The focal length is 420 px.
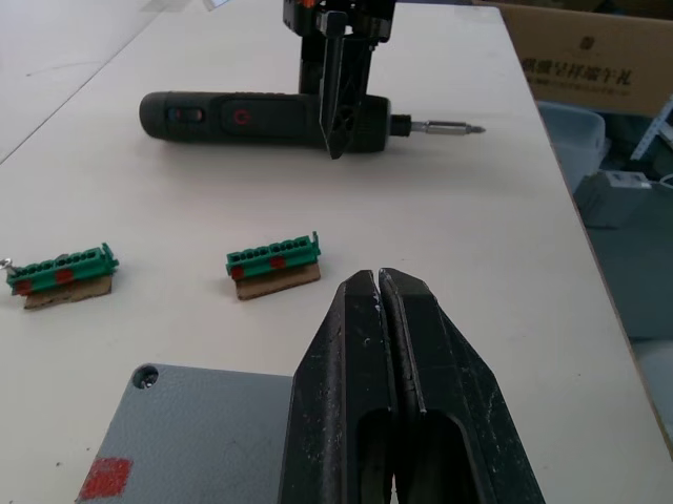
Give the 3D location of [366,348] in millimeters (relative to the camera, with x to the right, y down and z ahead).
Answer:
(5, 15, 66)

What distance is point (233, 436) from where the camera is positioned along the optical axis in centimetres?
11.5

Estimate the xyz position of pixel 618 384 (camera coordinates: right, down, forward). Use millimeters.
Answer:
(128, 61, 185)

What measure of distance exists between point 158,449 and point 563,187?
0.914 feet

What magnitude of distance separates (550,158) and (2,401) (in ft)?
1.159

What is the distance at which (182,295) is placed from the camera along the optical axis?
0.217 meters

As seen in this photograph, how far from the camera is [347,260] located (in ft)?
0.759

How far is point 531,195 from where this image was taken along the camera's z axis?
10.68 inches

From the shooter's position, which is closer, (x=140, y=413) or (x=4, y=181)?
(x=140, y=413)

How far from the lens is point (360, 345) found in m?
0.066

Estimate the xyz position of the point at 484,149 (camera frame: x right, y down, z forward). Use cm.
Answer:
(10.8, -7.5, 30.4)

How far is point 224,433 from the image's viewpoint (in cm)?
11.5

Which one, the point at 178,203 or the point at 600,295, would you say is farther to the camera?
the point at 178,203

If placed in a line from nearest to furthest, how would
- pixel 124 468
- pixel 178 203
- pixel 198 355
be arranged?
1. pixel 124 468
2. pixel 198 355
3. pixel 178 203

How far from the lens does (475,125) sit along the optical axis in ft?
1.070

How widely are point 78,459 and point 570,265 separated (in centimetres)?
25.6

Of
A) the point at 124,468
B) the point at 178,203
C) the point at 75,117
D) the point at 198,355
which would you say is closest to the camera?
the point at 124,468

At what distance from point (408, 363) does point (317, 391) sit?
0.015 m

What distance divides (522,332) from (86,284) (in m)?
0.224

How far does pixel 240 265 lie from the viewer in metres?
0.208

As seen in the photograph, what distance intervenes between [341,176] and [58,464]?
210 mm

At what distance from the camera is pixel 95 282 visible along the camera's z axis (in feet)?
0.710
